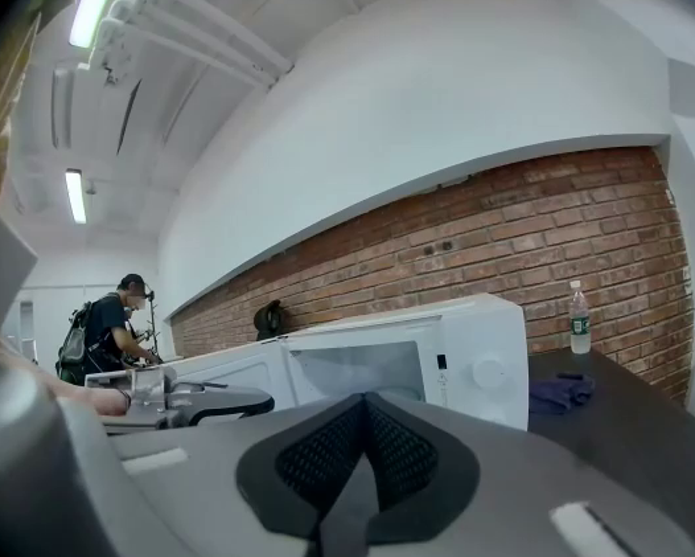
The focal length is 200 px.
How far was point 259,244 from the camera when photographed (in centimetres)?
111.8

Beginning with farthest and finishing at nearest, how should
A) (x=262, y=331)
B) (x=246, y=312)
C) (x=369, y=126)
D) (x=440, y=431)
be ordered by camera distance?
(x=246, y=312) → (x=262, y=331) → (x=369, y=126) → (x=440, y=431)

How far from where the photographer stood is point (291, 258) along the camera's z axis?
115.8cm

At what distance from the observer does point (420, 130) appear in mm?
621

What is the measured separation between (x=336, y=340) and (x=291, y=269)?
0.883 metres

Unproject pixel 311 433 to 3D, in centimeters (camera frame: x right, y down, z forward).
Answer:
(-1.5, 5.9, 6.4)

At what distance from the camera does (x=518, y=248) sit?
1.806 feet

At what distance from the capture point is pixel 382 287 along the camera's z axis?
32.74 inches

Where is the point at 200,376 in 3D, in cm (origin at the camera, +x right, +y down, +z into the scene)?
(-25.2, 15.7, 27.6)

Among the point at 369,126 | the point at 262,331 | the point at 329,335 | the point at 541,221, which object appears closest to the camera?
the point at 329,335

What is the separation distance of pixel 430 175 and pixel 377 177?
0.644ft

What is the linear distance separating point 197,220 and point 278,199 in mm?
1401

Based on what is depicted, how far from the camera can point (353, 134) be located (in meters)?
0.781

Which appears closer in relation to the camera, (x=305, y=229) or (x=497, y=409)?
(x=497, y=409)

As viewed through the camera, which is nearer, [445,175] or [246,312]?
[445,175]

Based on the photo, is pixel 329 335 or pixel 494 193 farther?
pixel 494 193

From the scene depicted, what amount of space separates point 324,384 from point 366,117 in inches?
40.39

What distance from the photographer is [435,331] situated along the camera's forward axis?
252 mm

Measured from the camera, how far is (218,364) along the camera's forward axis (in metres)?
0.305

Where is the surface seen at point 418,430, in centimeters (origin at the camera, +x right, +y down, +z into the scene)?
(2.6, 5.8, 6.1)

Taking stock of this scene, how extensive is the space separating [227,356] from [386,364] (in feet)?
1.461

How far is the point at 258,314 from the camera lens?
113.6 centimetres

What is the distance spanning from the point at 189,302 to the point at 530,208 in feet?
9.891
